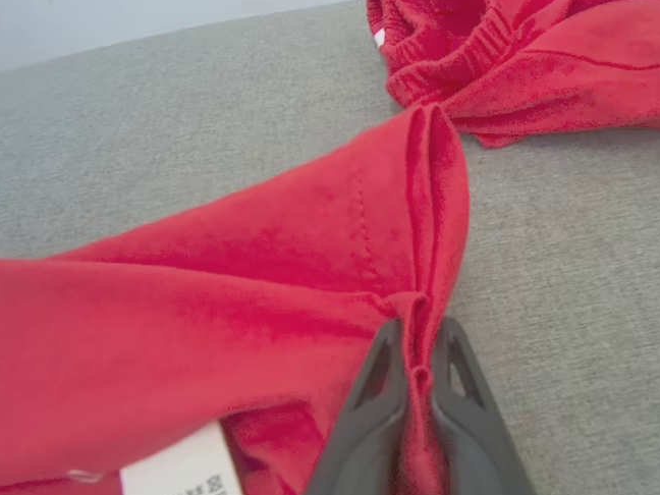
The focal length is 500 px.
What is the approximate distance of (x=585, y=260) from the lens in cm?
15.3

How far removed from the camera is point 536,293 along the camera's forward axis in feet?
0.488

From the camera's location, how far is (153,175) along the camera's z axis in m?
0.231

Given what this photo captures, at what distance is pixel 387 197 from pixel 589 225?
8.2cm

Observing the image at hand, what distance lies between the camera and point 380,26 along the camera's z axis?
272 mm

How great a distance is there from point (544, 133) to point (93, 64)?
0.274 metres

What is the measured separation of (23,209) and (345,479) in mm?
214

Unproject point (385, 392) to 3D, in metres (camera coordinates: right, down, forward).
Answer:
(0.009, 0.025, 0.084)

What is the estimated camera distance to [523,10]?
0.215m

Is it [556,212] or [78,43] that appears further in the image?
[78,43]

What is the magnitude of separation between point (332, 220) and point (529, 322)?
6.6 centimetres

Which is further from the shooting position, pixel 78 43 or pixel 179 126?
pixel 78 43

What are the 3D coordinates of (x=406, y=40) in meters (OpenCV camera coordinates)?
(0.032, -0.083, 0.211)

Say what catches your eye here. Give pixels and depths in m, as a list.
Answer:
- red cloth (294, 261): 0.142 m
- held hem (420, 241): 0.125 m

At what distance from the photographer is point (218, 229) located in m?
0.152

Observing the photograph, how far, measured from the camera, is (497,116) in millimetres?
192

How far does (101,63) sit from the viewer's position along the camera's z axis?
0.342m

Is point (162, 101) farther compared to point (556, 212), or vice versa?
point (162, 101)
